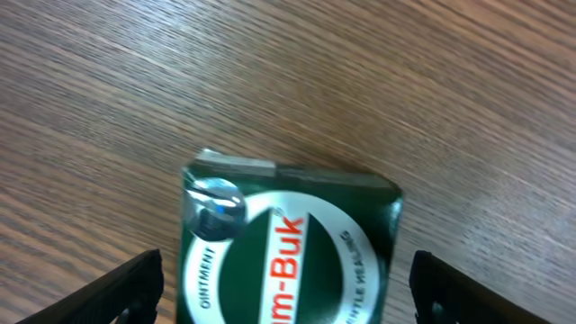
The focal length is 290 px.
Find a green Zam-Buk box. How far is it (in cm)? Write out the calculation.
Position in the image: (291, 226)
Endpoints: (182, 236), (392, 248)
Size in the image = sqrt((392 - 182)**2 + (248 - 236)**2) = 210 px
Actual size ~ 5.9 cm
Depth = focal length * actual size / size in the image = 290 * 5.9 / 210 = 8.1 cm
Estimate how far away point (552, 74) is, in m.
0.10
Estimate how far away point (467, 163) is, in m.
0.10
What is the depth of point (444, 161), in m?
0.10
